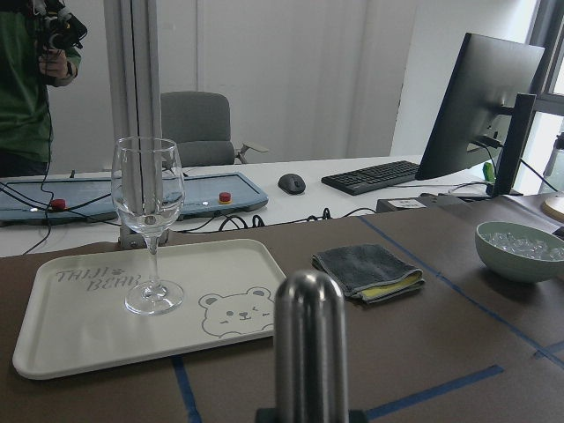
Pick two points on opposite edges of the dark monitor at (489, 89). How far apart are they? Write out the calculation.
Real size ≈ 31.3 cm
Edges: (468, 168), (504, 40)
Size in pixels = sqrt((504 - 468)^2 + (168 - 40)^2) = 133 px
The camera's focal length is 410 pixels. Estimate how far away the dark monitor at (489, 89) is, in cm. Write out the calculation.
Distance = focal length * real size / size in pixels = 410 * 31.3 / 133 = 96.5 cm
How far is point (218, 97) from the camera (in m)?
2.148
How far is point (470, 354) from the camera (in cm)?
46.0
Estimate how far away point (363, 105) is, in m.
2.384
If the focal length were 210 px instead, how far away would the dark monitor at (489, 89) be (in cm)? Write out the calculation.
Distance = focal length * real size / size in pixels = 210 * 31.3 / 133 = 49.4 cm
